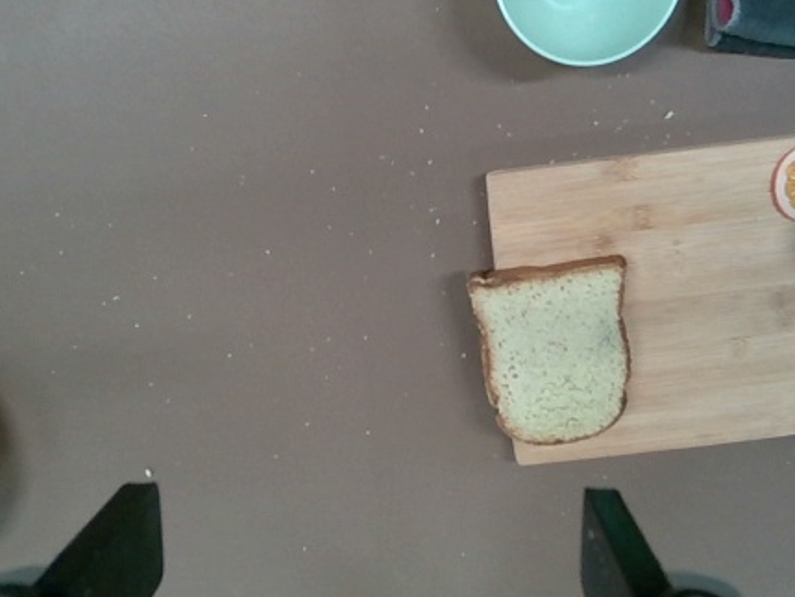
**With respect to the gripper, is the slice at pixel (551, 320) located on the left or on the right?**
right

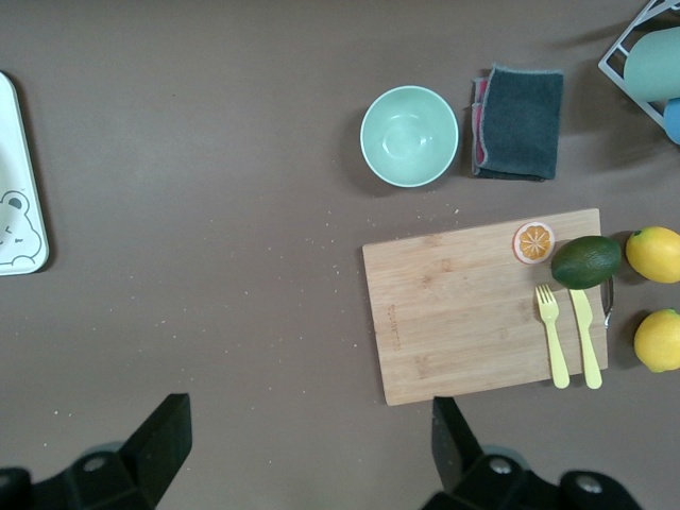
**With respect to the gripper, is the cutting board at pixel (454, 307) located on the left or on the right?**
right

